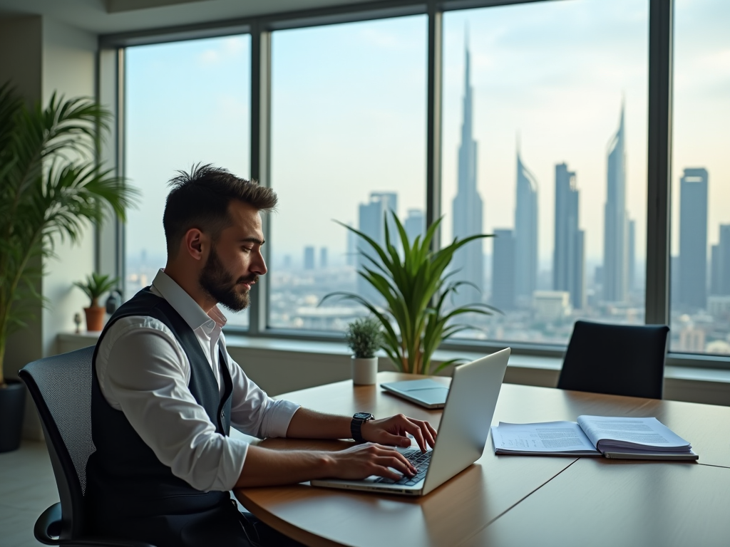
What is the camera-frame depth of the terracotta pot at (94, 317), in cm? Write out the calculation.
Edges: (94, 306), (94, 331)
Physical size across the view ≈ 18.2 cm
Apparent size = 331 - 306 = 25 px
Focal length ≈ 730 px
Distance = focal length · physical size / apparent size = 730 · 18.2 / 25 = 531.4 cm
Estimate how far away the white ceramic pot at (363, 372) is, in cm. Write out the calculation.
Edges: (364, 358), (364, 385)
Physical size across the view ≈ 10.1 cm
Apparent size = 385 - 358 = 27 px
Distance = focal length · physical size / apparent size = 730 · 10.1 / 27 = 273.1 cm
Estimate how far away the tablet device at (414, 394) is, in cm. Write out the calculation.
Edges: (382, 383), (443, 407)
Physical size across the view ≈ 21.7 cm
Apparent size = √((443 - 382)² + (407 - 383)²) = 66 px
Distance = focal length · physical size / apparent size = 730 · 21.7 / 66 = 240.0 cm
